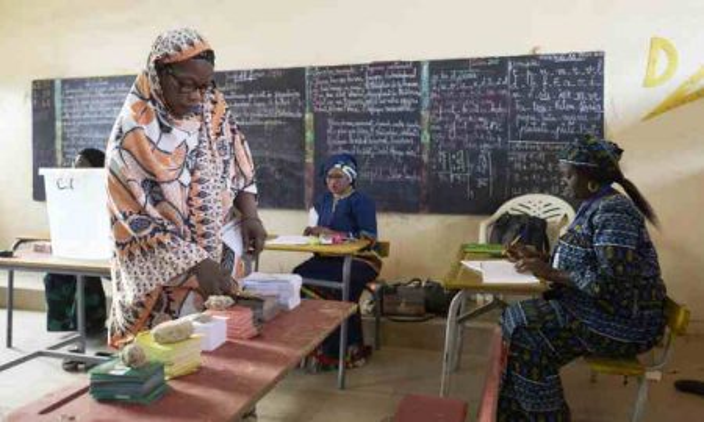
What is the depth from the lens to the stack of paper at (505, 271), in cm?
264.5
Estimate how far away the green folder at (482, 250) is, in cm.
325.0
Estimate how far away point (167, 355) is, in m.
1.321
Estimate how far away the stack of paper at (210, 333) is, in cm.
146.9
